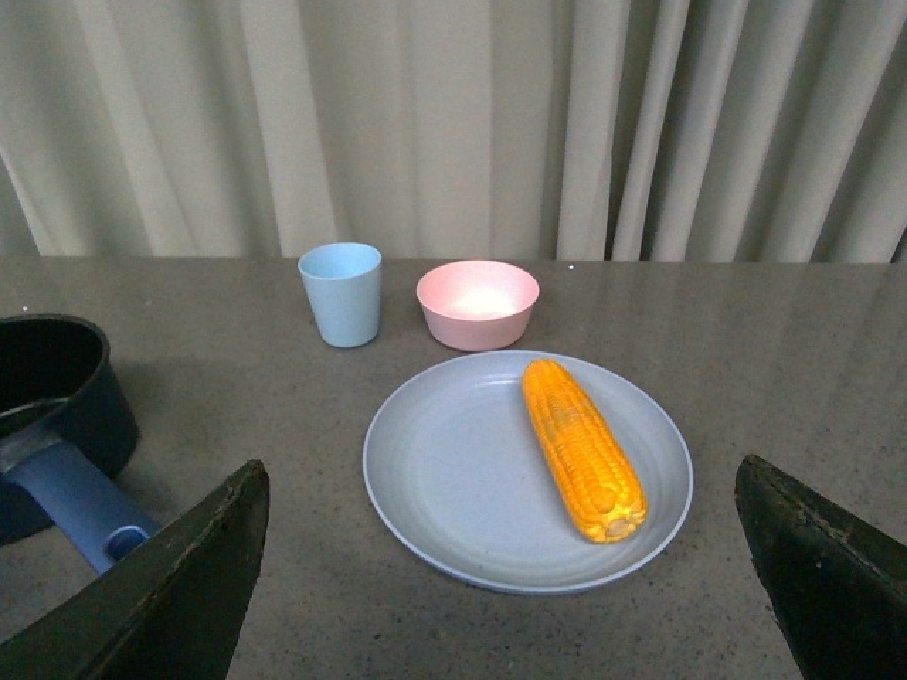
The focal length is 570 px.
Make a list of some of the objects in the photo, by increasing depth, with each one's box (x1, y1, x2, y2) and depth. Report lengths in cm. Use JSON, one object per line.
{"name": "yellow corn cob", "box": [523, 358, 648, 543], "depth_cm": 33.5}
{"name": "gray plate", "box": [363, 350, 693, 594], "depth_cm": 41.2}
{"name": "light blue cup", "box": [298, 242, 381, 348], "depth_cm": 50.1}
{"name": "pink bowl", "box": [417, 261, 540, 351], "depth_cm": 60.3}
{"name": "white curtain", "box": [0, 0, 907, 262], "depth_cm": 63.4}

